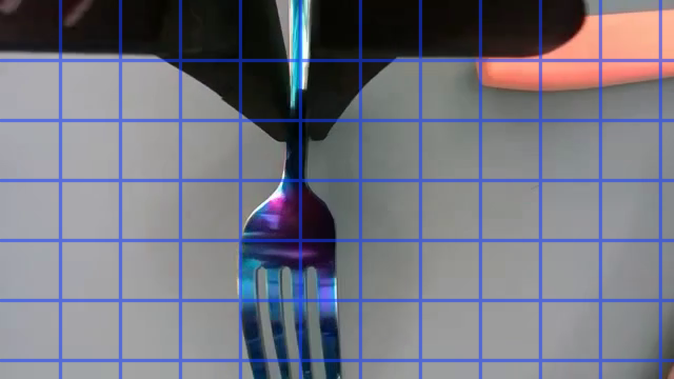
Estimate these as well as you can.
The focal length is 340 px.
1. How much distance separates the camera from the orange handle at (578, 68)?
0.093 m
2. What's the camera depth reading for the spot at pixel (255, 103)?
0.078 m
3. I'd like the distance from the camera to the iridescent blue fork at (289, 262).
0.095 m
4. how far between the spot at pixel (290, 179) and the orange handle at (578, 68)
0.086 m
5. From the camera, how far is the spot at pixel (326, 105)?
0.079 m
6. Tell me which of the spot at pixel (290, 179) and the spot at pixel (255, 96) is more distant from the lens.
the spot at pixel (290, 179)
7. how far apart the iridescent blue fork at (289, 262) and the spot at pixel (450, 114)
0.066 m
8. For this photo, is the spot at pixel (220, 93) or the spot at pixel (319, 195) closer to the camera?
the spot at pixel (220, 93)
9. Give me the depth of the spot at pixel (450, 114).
0.106 m
